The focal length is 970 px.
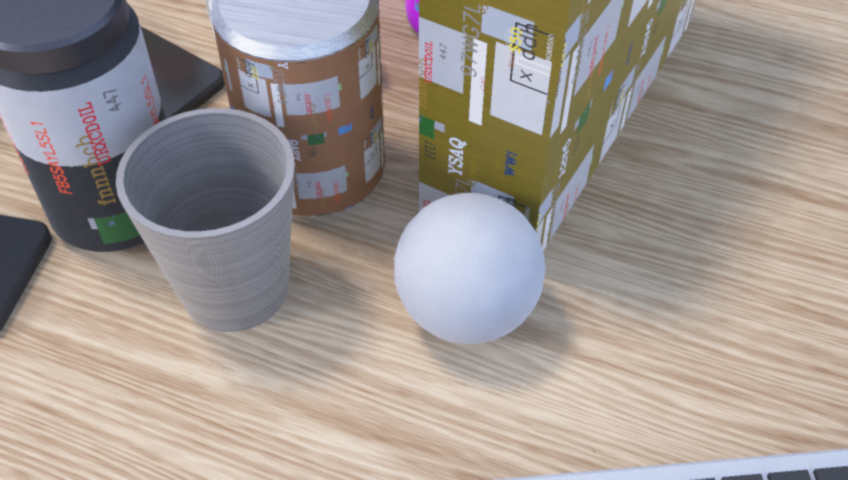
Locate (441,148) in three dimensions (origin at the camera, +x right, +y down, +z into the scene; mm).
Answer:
(8, -41, 438)

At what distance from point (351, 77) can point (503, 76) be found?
0.07 meters

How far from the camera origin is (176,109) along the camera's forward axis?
52.6 cm

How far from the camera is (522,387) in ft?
1.40

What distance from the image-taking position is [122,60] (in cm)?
39.8

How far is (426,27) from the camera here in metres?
0.39

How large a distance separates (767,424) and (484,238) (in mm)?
149

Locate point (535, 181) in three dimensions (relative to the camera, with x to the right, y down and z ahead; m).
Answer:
(0.049, -0.025, 0.420)

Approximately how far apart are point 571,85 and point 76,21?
199 mm

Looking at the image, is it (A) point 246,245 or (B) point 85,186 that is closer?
(A) point 246,245

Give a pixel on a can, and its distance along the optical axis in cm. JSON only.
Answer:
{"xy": [311, 90], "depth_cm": 41.9}

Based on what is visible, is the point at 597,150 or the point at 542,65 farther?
the point at 597,150

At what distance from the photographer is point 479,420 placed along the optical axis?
41.7 cm

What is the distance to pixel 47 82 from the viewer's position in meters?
0.39

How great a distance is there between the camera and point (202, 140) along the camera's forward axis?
16.81 inches

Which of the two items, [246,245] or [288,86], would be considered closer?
[246,245]

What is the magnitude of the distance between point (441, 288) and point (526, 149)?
7.0 centimetres

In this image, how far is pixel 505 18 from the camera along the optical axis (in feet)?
1.20

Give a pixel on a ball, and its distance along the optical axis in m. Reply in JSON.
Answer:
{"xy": [469, 268], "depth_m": 0.394}
